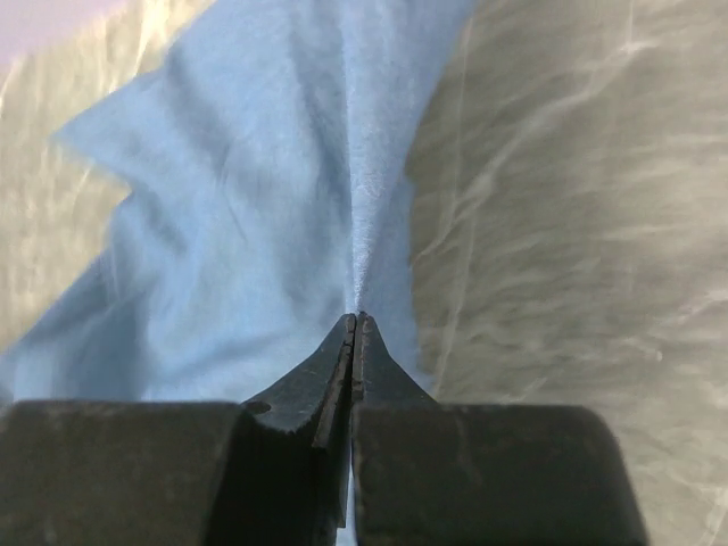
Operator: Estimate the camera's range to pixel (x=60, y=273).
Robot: It's roughly 58.0 cm from the lens.
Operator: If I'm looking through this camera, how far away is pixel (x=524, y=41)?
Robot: Looks like 34.8 cm.
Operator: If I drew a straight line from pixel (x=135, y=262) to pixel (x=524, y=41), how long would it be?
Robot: Around 43.5 cm.
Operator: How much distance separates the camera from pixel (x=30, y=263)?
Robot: Pixel (x=30, y=263) sits about 60.2 cm away.
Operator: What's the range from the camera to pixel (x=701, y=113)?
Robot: Roughly 31.2 cm from the viewpoint.
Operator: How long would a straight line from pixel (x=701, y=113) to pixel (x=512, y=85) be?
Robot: About 13.3 cm apart.
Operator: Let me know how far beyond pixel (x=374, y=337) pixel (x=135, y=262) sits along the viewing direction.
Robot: Approximately 36.1 cm.
